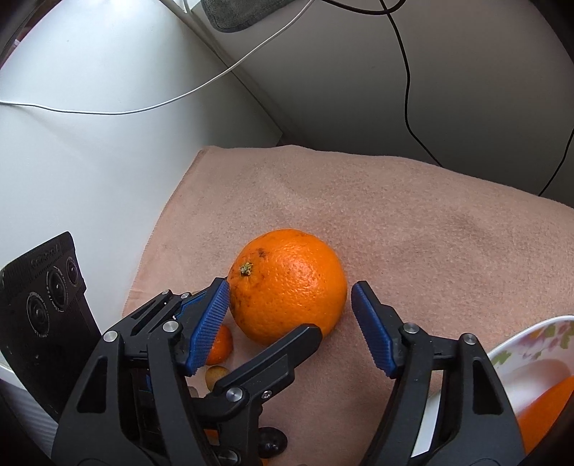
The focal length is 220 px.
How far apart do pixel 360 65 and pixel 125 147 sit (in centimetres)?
30.7

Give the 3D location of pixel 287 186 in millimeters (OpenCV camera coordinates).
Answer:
(-1, -35, 191)

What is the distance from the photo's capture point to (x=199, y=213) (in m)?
0.246

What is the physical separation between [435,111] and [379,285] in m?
0.225

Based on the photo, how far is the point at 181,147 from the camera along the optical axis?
0.284 meters

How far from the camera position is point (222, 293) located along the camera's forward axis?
0.348 feet

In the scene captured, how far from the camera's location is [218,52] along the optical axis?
26.2 centimetres

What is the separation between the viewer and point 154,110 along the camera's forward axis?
0.760ft

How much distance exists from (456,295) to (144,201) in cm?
34.8

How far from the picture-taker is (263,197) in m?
0.200

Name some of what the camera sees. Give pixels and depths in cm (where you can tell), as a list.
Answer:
- floral plate (530, 340)
- large orange (287, 286): 10.1 cm
- pink cloth (412, 222): 12.6 cm

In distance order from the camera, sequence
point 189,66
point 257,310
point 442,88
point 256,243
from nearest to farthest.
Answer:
point 257,310 → point 256,243 → point 442,88 → point 189,66

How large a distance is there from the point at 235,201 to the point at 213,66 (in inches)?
9.83

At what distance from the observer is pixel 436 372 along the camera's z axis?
84 millimetres

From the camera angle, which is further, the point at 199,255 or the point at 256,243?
the point at 199,255

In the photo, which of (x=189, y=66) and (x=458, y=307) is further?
(x=189, y=66)

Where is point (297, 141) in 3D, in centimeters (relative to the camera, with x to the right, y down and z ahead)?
(2.0, -17.5, 43.5)

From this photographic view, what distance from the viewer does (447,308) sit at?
3.80 inches
